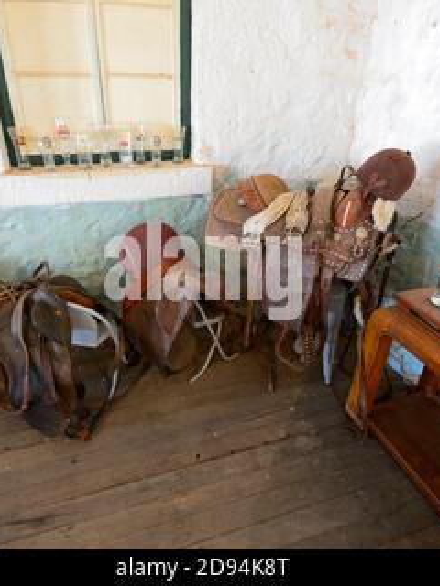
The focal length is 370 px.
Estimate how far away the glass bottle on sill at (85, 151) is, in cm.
176.1
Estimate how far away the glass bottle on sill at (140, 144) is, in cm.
184.0
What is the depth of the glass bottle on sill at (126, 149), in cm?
181.2
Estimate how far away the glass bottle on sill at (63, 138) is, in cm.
174.0
